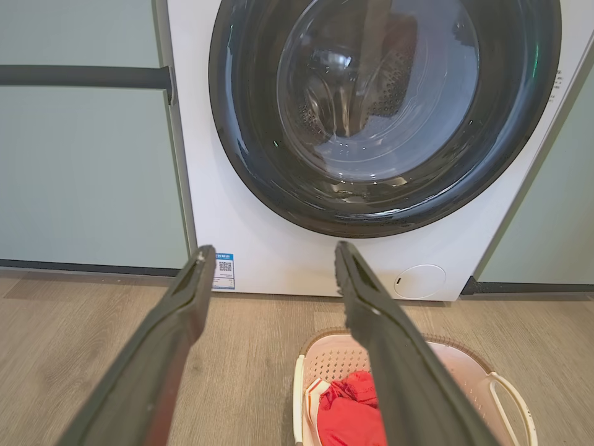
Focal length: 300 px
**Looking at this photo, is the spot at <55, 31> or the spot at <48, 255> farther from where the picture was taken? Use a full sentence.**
Between the spot at <48, 255> and the spot at <55, 31>, the one that lies farther from the camera is the spot at <48, 255>.

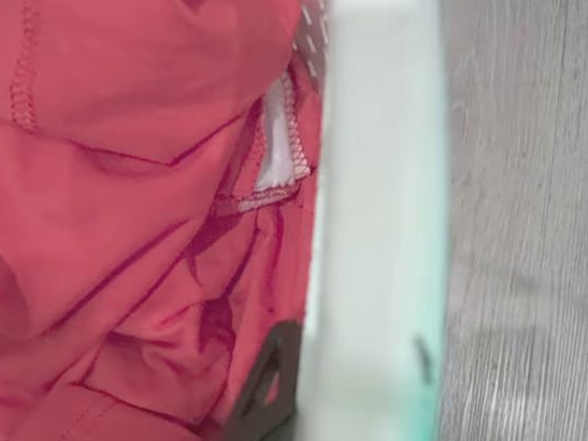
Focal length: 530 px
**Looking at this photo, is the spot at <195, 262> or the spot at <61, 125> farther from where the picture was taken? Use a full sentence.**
Between the spot at <61, 125> and the spot at <195, 262>, the one that lies farther from the camera is the spot at <195, 262>.

